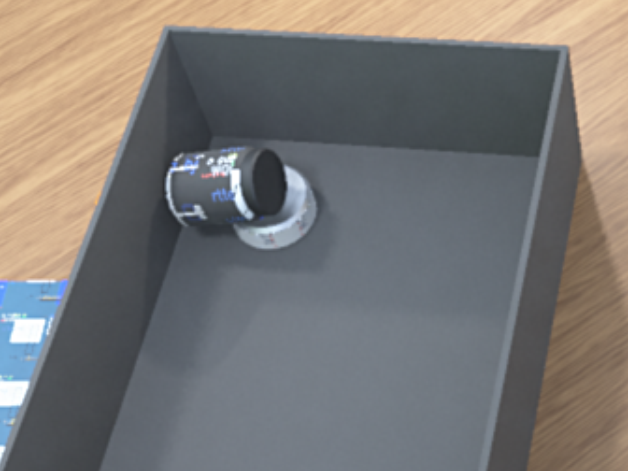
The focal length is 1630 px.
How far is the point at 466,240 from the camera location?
1.599 metres

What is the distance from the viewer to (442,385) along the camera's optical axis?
1510mm

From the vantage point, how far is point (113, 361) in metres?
1.547

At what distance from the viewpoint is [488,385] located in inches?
59.03

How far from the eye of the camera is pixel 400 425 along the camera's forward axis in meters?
1.496

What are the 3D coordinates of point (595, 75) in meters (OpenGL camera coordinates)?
(0.294, 0.167, -1.688)

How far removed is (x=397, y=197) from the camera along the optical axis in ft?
5.404

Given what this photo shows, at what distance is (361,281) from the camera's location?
5.239 ft

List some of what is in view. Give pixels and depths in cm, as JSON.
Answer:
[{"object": "jar", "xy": [227, 185], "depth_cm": 156.1}]

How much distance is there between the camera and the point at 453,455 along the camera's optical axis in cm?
146.6
